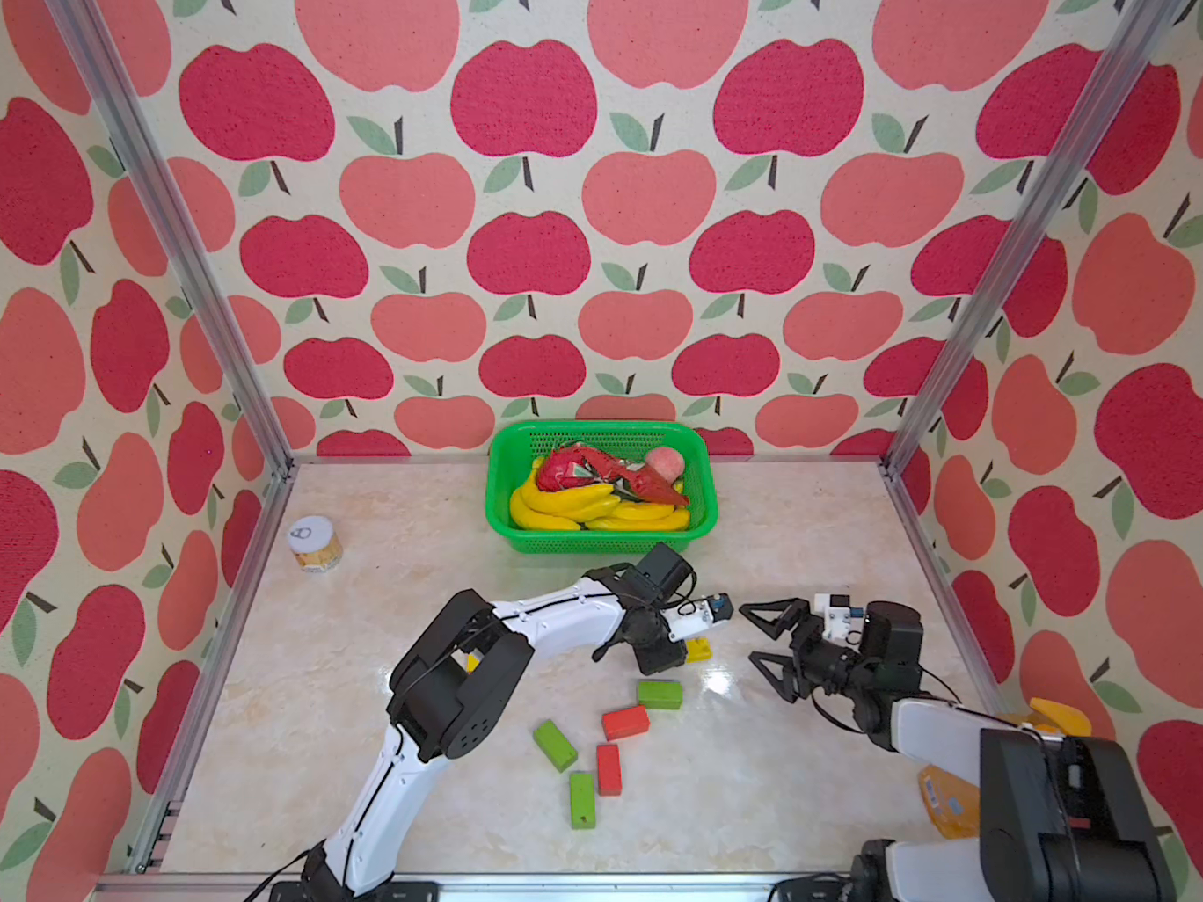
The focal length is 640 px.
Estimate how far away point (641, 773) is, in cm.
86.9
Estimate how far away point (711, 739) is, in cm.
90.0
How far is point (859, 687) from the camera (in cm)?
73.4
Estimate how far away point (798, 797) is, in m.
0.847
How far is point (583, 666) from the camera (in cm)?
96.6
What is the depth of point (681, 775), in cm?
86.1
